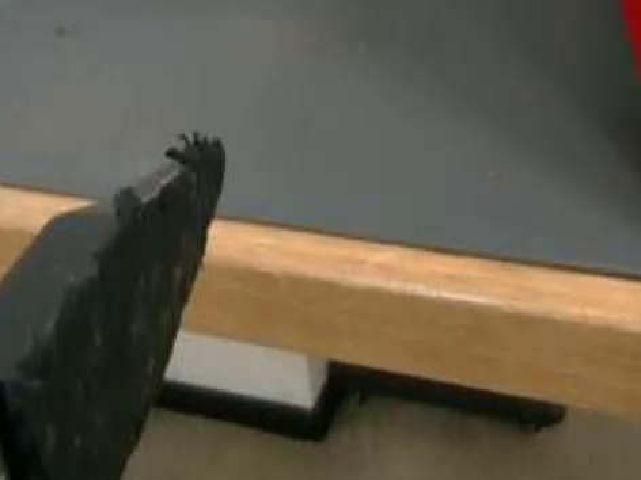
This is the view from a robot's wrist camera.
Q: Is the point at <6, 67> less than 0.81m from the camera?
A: Yes
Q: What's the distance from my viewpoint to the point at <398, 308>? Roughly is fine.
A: 0.21m
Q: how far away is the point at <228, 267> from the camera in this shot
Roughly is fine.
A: 0.24m
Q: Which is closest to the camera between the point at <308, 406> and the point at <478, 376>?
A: The point at <478, 376>
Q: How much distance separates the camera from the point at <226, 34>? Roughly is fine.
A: 0.38m
